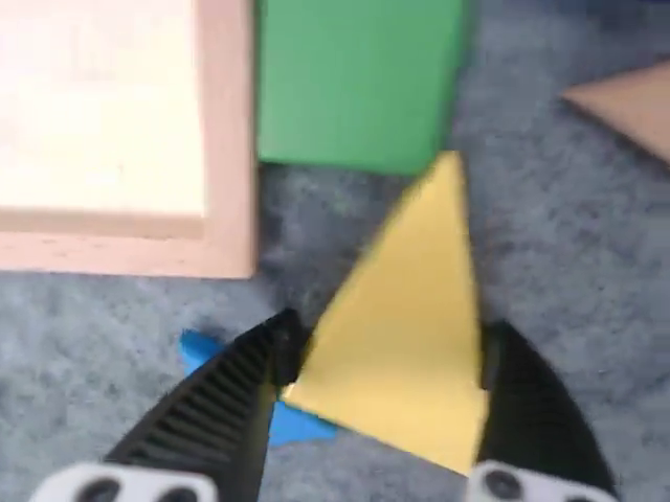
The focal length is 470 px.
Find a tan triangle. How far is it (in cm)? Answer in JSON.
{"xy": [631, 101], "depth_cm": 8.4}
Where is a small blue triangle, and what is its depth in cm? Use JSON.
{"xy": [291, 426], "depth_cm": 12.6}
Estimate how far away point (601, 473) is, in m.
0.076
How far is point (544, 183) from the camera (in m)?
0.099
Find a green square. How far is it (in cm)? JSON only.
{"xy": [357, 73], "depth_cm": 8.4}
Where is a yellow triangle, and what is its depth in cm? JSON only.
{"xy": [389, 373], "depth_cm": 11.3}
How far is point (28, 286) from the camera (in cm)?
11.4
